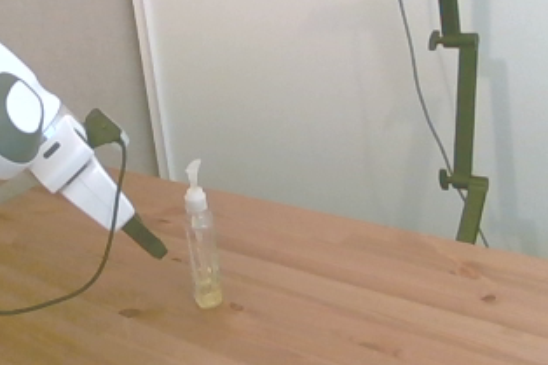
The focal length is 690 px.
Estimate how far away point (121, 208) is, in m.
0.746
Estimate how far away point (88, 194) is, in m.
0.733
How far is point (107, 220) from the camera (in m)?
0.743
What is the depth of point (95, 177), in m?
0.735
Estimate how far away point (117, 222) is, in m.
0.748
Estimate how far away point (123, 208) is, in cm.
74.7
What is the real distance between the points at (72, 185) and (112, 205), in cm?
4.8
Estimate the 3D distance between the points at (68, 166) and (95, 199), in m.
0.046
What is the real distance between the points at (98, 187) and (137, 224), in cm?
10.0
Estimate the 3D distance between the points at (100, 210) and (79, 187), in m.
0.034
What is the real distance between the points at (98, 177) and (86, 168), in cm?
1.7
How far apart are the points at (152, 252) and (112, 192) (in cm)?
13.6
